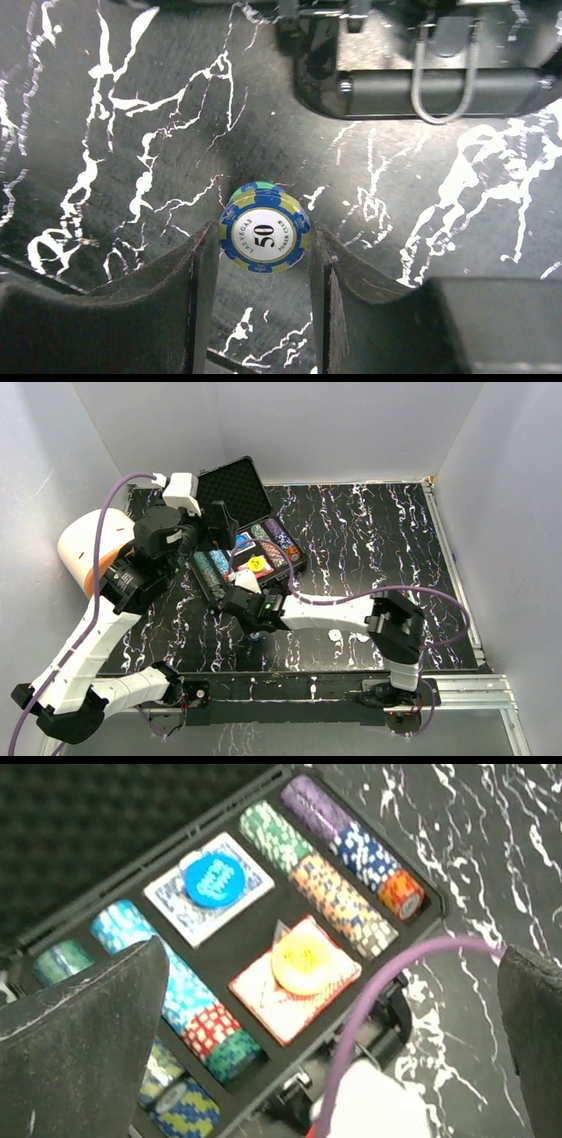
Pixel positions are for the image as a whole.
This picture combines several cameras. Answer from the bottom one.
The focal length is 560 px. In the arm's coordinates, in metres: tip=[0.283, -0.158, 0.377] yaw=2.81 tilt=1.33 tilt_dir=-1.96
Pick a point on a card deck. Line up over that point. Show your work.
Card deck: at (175, 907)
Spot straight below the gripper: (236, 1081)
Gap right in the image: about -0.062 m
Gap up in the image: about 0.134 m
Image right, in the arm's axes = (cos(yaw), sin(yaw)) = (cos(2.81), sin(2.81)) = (-0.946, 0.326)
Image up, in the arm's axes = (-sin(yaw), cos(yaw)) = (-0.326, -0.946)
Move = gap right * image right + gap up * image up = -0.062 * (-0.946, 0.326) + 0.134 * (-0.326, -0.946) = (0.015, -0.147) m
Target = tip + move = (0.283, -0.158) + (0.015, -0.147) = (0.298, -0.305) m
Length of the move = sqrt(0.015^2 + (-0.147)^2) = 0.148 m
Lined up before moving (within 0.02 m)? 0.148 >= 0.02, so no
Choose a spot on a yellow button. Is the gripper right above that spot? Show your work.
Yellow button: at (304, 965)
Spot straight below the gripper: (236, 1081)
Gap right in the image: about 0.045 m
Gap up in the image: about 0.087 m
Image right, in the arm's axes = (cos(yaw), sin(yaw)) = (cos(2.81), sin(2.81)) = (-0.946, 0.326)
Image up, in the arm's axes = (-sin(yaw), cos(yaw)) = (-0.326, -0.946)
Move = gap right * image right + gap up * image up = 0.045 * (-0.946, 0.326) + 0.087 * (-0.326, -0.946) = (-0.071, -0.068) m
Target = tip + move = (0.283, -0.158) + (-0.071, -0.068) = (0.212, -0.226) m
Length of the move = sqrt((-0.071)^2 + (-0.068)^2) = 0.098 m
Lined up (within 0.02 m)? 0.098 >= 0.02, so no
